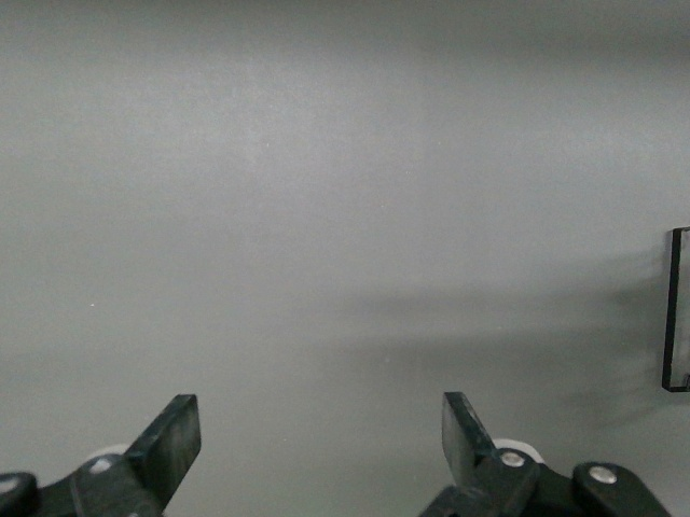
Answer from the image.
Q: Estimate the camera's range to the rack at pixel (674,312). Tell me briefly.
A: About 56.1cm from the camera.
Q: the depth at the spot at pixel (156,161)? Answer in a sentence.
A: Its depth is about 52.1cm.
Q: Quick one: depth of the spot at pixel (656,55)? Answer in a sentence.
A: It's about 50.7cm away.
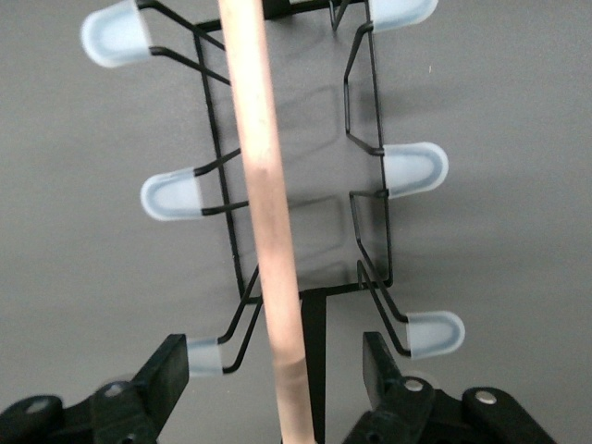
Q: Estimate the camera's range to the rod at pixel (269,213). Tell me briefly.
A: About 12.4cm from the camera.
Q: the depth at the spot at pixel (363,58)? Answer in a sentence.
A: Its depth is about 27.2cm.
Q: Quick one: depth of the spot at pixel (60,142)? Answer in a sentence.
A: It's about 30.1cm away.
